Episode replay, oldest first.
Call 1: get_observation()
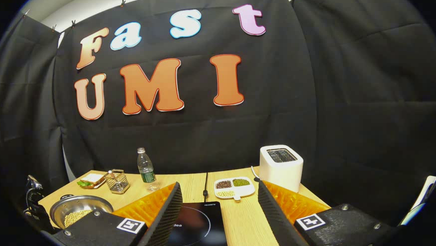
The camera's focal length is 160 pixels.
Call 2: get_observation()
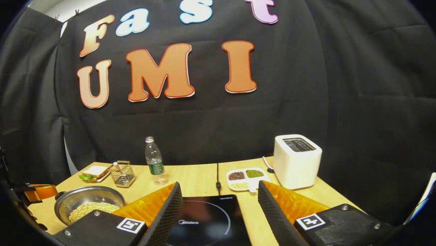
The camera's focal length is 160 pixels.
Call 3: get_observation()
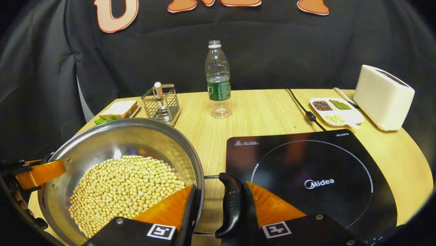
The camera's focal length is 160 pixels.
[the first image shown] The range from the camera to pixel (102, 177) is 25.0 in.
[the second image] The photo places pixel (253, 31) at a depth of 28.3 in.
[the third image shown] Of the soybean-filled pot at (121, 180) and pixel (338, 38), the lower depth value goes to the soybean-filled pot at (121, 180).
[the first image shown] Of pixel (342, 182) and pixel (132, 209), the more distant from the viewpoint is pixel (342, 182).
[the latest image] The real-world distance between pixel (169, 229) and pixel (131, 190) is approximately 6.5 in.
